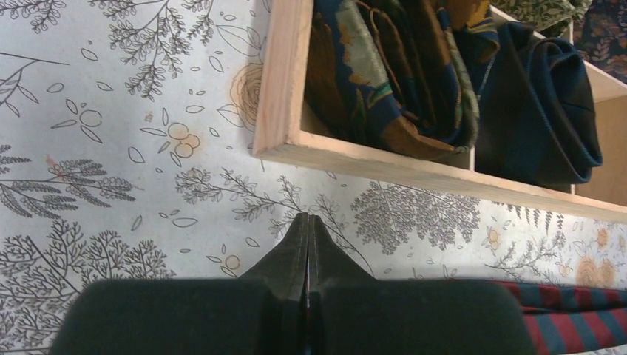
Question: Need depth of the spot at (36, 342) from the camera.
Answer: I'd estimate 5.0 in.

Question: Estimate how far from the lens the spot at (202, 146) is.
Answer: The spot at (202, 146) sits about 6.4 in away.

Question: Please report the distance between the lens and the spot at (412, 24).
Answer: Maybe 6.0 in.

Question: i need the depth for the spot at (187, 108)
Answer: 6.3 in, roughly.

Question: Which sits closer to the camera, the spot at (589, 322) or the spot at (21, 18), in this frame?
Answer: The spot at (21, 18) is nearer the lens.

